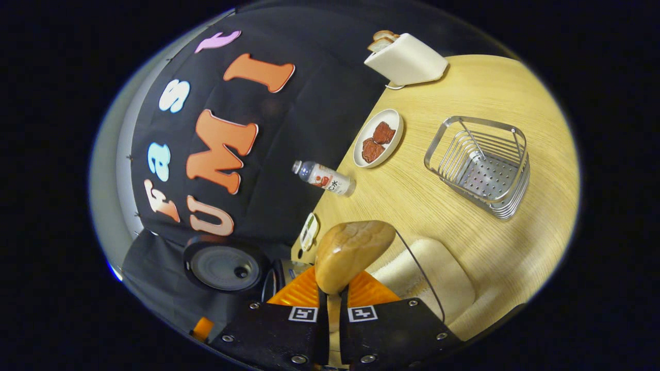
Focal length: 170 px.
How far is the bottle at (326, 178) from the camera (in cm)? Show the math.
Real size ≈ 19.2 cm
Opposite edges: (293, 165), (354, 189)
Apparent size = √((354 - 293)² + (189 - 165)²) = 66 px
Depth = focal length · real size / apparent size = 170 · 19.2 / 66 = 49.5 cm
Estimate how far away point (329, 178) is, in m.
0.459
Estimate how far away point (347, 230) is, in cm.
8.7
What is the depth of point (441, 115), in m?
0.258
